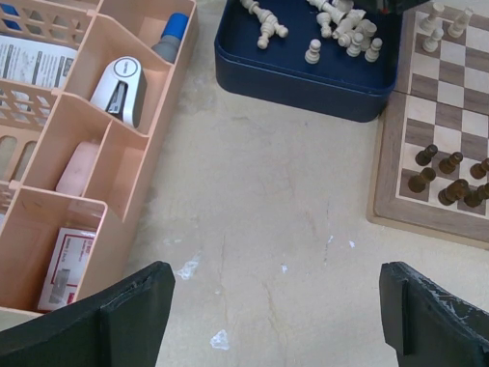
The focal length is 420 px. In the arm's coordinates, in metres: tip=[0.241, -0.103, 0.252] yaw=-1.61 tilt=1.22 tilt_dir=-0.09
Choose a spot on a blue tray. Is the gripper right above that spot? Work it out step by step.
Blue tray: pixel (340, 88)
Going straight down, the gripper lands at: (253, 329)
Gap right in the image ≈ 0.072 m
Gap up in the image ≈ 0.221 m
Image right, in the arm's axes = (cos(yaw), sin(yaw)) = (cos(-1.61), sin(-1.61)) = (-0.039, -0.999)
Image up, in the arm's axes = (-sin(yaw), cos(yaw)) = (0.999, -0.039)
Move = gap right × image right + gap up × image up = 0.072 × (-0.039, -0.999) + 0.221 × (0.999, -0.039) = (0.218, -0.081) m
New position = tip + move = (0.241, -0.103) + (0.218, -0.081) = (0.459, -0.184) m
Length of the move = √(0.218² + (-0.081)²) = 0.233 m
Lined up (within 0.02 m)? 0.233 ≥ 0.02, so no
